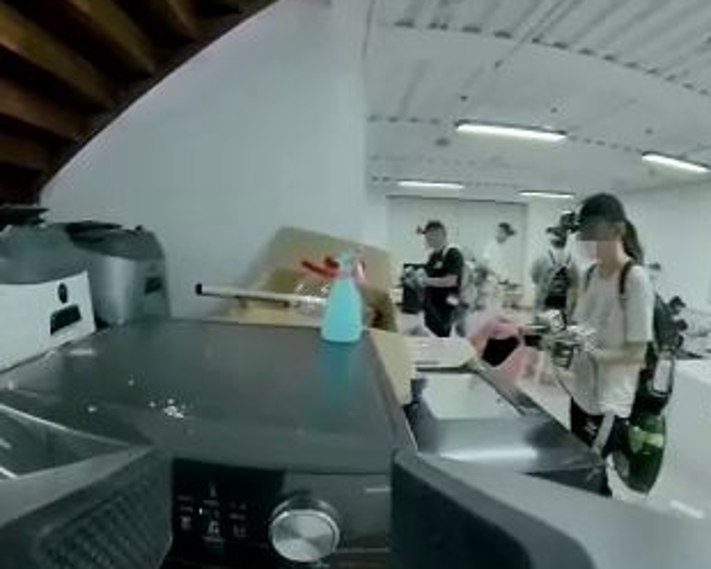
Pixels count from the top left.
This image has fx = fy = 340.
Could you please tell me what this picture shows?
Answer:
It shows a dark appliance with a control knob in a bright white room, with several people standing in the background.
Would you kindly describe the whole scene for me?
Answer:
In the foreground is a dark, flat-topped appliance with some small white bits scattered on it, and a bottle and cardboard stand behind it. Several people, some wearing caps and backpacks, are standing in a white room lit by long ceiling lights. Dark wooden beams or slats can be seen in the upper left corner.
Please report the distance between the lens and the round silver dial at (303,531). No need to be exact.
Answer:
11 in
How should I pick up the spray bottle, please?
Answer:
Grip it gently around its body, keep it upright and avoid squeezing the trigger.
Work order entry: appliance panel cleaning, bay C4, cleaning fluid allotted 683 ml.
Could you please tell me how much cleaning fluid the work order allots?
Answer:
683 ml
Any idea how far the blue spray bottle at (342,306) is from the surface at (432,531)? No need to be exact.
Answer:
25 in
